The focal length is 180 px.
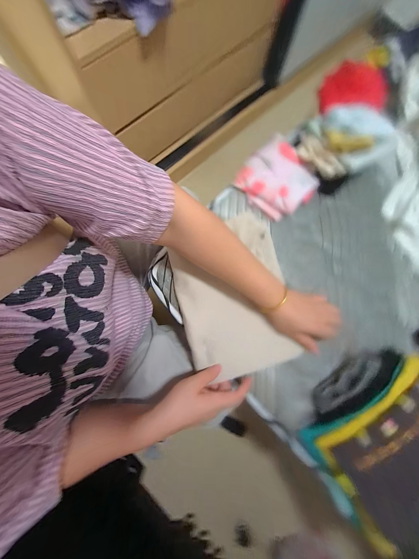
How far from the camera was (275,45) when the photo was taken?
86.1 cm

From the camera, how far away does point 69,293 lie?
0.727ft

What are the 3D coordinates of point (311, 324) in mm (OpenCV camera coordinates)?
(183, 80, 331)

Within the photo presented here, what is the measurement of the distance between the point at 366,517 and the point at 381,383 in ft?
0.728

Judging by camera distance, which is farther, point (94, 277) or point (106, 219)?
point (94, 277)

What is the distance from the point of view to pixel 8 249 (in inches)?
6.27

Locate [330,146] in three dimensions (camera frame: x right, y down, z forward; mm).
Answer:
(260, -286, 396)

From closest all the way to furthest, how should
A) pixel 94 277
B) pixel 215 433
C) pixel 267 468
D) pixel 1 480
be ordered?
1. pixel 1 480
2. pixel 94 277
3. pixel 267 468
4. pixel 215 433

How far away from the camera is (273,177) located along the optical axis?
0.413 m

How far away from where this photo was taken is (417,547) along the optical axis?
10.76 inches

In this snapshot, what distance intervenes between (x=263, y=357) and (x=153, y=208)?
322 mm

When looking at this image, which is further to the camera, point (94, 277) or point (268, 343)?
point (268, 343)

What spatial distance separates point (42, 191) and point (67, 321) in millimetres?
143

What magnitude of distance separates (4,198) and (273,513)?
1.250m

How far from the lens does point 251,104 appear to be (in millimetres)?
1007

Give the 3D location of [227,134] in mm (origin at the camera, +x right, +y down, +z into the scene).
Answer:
(95, -781, 995)

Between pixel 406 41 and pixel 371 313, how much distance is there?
0.878 meters

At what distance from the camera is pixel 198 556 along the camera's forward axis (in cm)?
72.1

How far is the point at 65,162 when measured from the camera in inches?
6.46

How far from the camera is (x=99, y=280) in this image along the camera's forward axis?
26.6cm

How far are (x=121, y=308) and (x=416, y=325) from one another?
2.120ft

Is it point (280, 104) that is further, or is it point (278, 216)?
point (280, 104)

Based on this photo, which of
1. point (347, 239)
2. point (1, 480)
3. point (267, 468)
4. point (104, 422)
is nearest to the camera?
point (1, 480)
